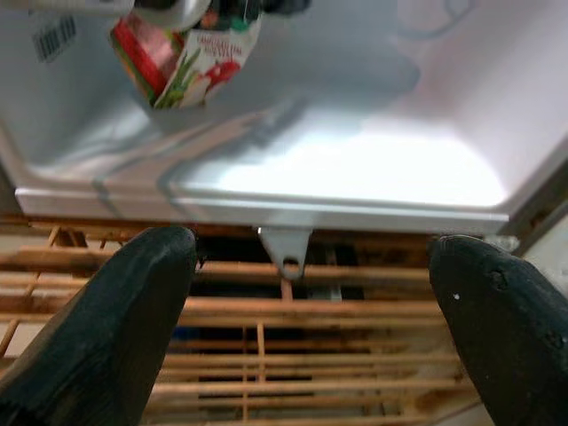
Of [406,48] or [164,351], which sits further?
[406,48]

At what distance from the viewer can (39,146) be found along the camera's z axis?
22.2 centimetres

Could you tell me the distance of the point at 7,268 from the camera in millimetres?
214

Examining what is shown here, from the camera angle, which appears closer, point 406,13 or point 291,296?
point 291,296

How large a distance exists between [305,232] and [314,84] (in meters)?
0.163

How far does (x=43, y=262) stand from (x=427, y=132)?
31.0 cm

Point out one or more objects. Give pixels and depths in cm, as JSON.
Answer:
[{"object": "carton", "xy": [192, 53], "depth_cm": 24.1}]

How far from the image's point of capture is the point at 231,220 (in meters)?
0.254

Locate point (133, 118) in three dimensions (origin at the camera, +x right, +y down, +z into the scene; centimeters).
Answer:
(-11.2, -6.6, 26.5)

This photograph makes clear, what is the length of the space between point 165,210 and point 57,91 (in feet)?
0.346

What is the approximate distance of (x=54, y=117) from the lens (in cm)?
23.4

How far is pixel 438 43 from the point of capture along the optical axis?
14.46 inches

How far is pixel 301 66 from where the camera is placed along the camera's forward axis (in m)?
0.366

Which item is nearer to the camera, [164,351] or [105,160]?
[164,351]

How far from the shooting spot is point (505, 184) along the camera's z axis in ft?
0.897

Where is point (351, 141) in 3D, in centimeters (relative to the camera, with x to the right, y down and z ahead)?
(5.6, -5.4, 29.3)

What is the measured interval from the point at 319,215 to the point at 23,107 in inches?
7.79

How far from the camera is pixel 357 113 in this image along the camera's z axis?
0.326 metres
